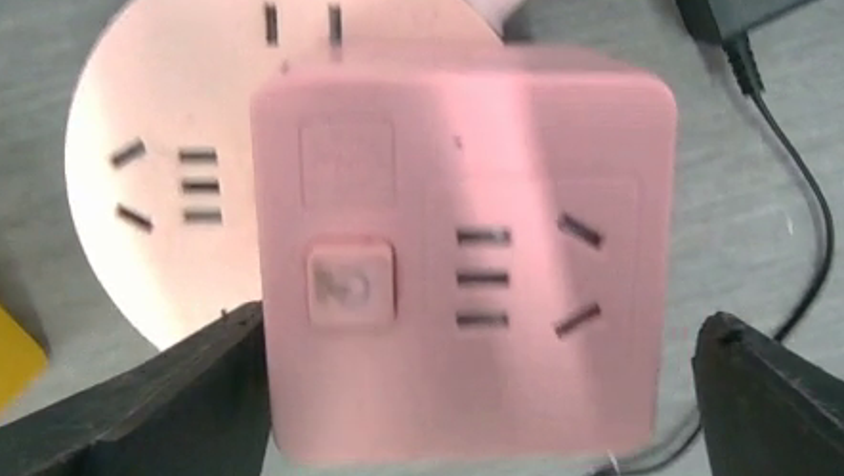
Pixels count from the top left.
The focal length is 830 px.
end effector to the round pink socket disc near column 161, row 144 axial (inches): 1.6
the round pink socket disc lateral side relative to the gripper: left
the pink square plastic plug block from gripper fingertips (inches): 1.4
